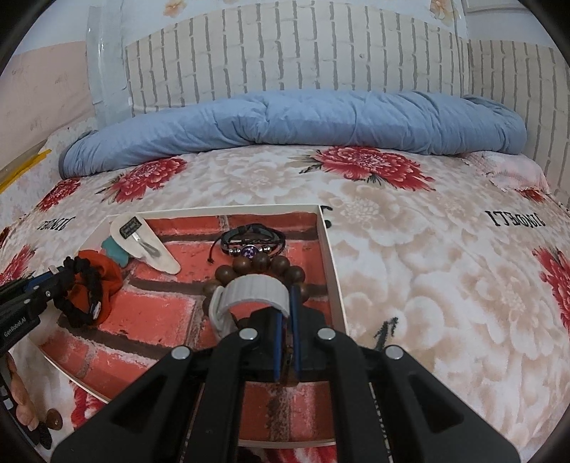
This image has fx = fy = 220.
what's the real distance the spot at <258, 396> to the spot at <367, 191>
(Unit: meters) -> approximately 0.314m
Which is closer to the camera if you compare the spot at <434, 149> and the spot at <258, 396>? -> the spot at <258, 396>
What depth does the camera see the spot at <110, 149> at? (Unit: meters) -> approximately 0.562m
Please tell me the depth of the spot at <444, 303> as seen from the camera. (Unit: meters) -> approximately 0.168m
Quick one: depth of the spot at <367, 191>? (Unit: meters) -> approximately 0.330m
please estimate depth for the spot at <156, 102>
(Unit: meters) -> approximately 0.842m
